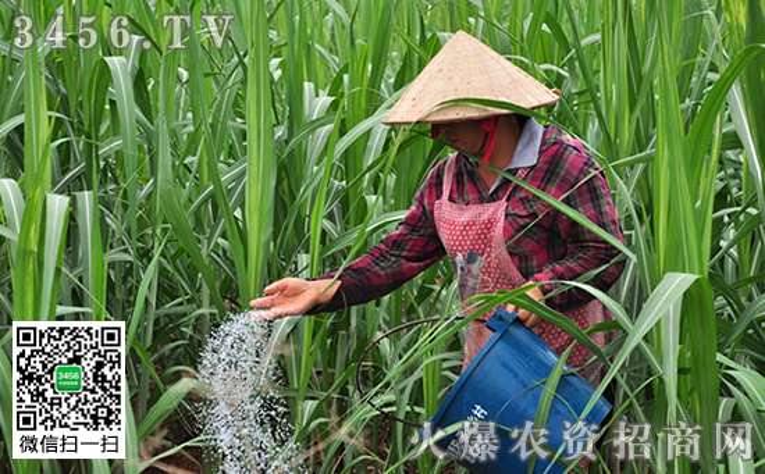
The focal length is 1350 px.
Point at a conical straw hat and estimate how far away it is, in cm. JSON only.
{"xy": [466, 82], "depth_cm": 315.6}
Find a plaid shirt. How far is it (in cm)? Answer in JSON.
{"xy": [523, 228], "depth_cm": 321.9}
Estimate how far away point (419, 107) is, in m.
3.133
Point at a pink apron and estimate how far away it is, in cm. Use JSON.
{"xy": [498, 271], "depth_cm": 327.9}
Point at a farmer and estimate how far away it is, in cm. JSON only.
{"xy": [484, 207], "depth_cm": 326.2}
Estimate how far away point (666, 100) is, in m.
2.566
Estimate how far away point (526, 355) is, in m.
2.950
